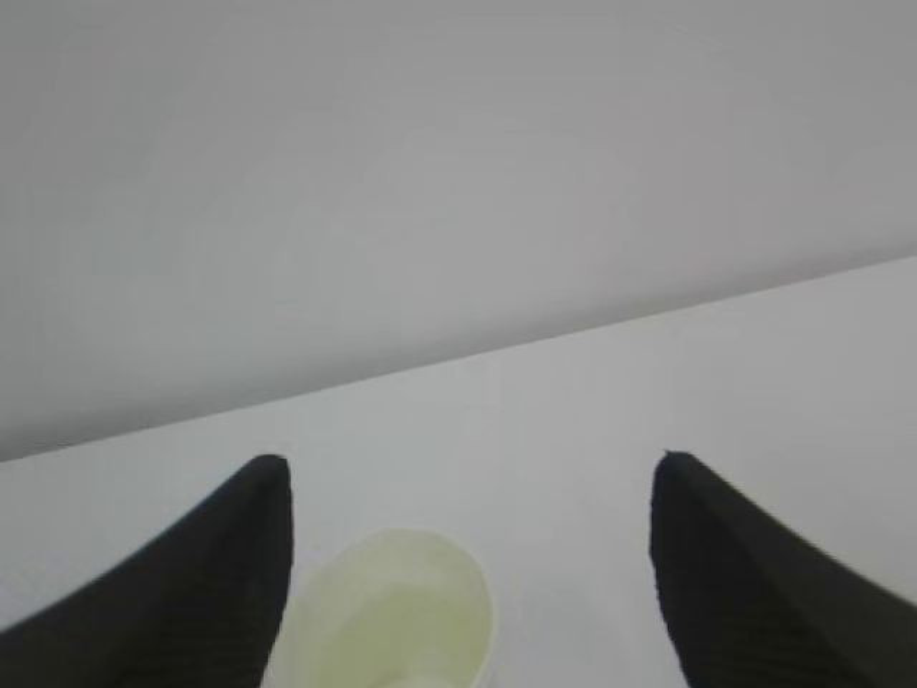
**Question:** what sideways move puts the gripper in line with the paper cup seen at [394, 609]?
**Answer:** Left 2.6 centimeters

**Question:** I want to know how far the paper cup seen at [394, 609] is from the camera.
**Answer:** 24.7 centimeters

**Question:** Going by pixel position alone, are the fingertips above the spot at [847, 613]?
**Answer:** Yes

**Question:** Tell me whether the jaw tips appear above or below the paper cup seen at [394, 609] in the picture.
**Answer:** Above

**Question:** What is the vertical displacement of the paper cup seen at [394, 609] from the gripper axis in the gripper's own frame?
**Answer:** Down 10.7 centimeters

